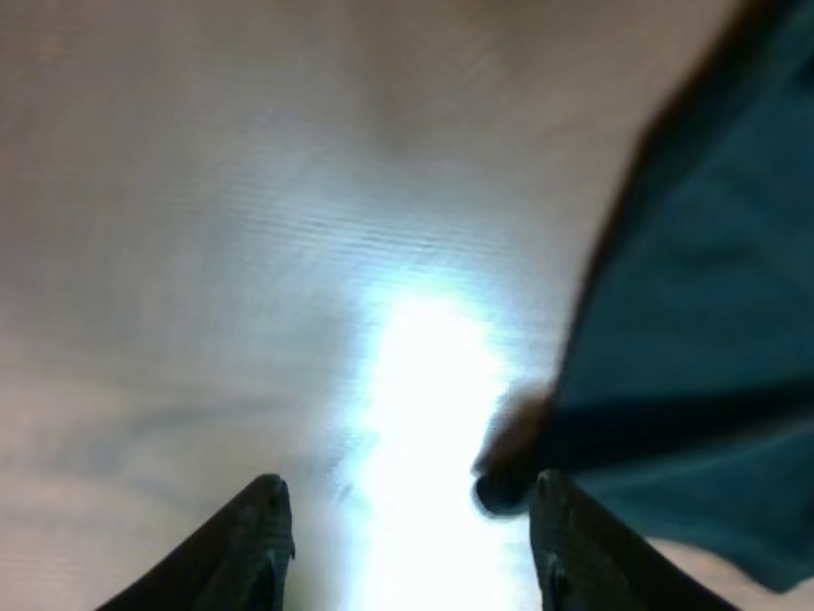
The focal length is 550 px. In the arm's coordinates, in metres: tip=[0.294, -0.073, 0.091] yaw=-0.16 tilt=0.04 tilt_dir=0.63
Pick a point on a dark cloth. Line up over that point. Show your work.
Dark cloth: at (748, 426)
Spot straight below the gripper: (401, 279)
Offset right in the image ≈ 0.139 m
Offset up in the image ≈ -0.062 m
Image right, in the arm's axes = (cos(yaw), sin(yaw)) = (cos(-0.16), sin(-0.16)) = (0.987, -0.159)
Image up, in the arm's axes = (-sin(yaw), cos(yaw)) = (0.159, 0.987)
Move = offset right × image right + offset up × image up = 0.139 × (0.987, -0.159) + (-0.062) × (0.159, 0.987) = (0.127, -0.083) m
New position = tip + move = (0.294, -0.073) + (0.127, -0.083) = (0.421, -0.156) m
Length of the move = √(0.127² + (-0.083)²) = 0.152 m
Lined up before moving (within 0.02 m)? 0.152 ≥ 0.02, so no
